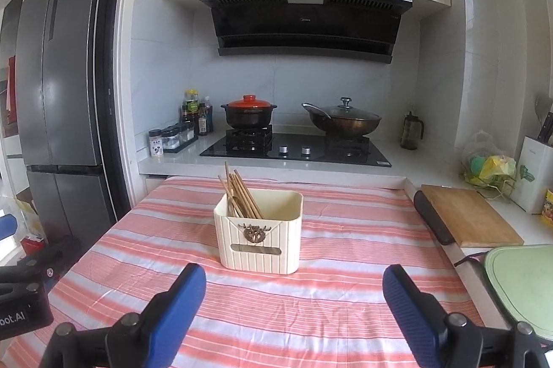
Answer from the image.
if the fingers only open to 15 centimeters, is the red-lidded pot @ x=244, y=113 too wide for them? Yes
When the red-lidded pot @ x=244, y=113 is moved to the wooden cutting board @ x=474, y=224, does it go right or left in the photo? Right
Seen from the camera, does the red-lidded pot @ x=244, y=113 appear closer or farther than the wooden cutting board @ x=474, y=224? Farther
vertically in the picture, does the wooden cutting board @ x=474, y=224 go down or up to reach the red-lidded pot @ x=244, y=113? Up
